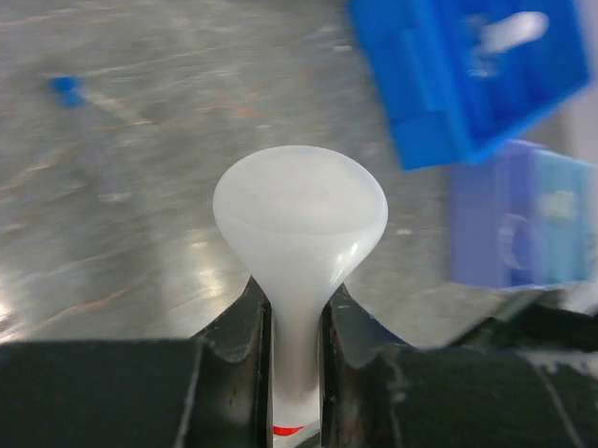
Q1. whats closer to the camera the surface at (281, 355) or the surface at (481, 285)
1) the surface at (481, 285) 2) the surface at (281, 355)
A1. 2) the surface at (281, 355)

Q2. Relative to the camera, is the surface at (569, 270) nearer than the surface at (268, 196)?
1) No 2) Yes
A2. 1) No

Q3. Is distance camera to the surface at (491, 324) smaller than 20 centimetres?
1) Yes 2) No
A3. 2) No

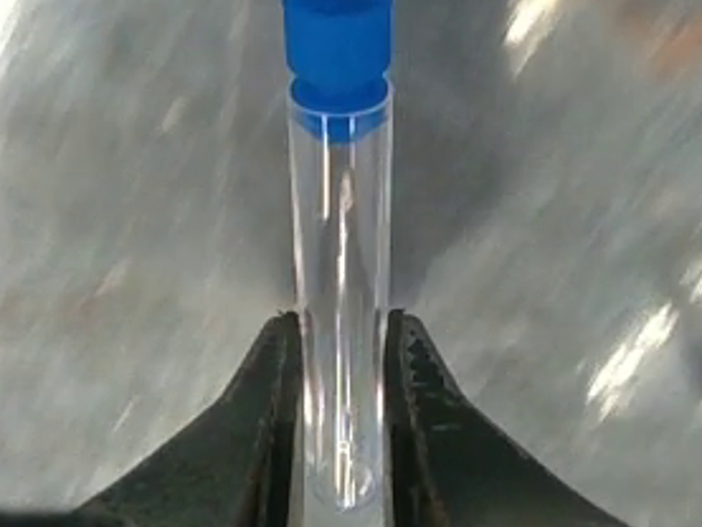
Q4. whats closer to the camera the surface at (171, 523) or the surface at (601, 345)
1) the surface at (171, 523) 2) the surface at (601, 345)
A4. 1) the surface at (171, 523)

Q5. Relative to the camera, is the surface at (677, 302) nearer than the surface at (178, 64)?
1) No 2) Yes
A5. 1) No

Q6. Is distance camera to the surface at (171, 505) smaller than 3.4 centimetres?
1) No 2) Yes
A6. 1) No

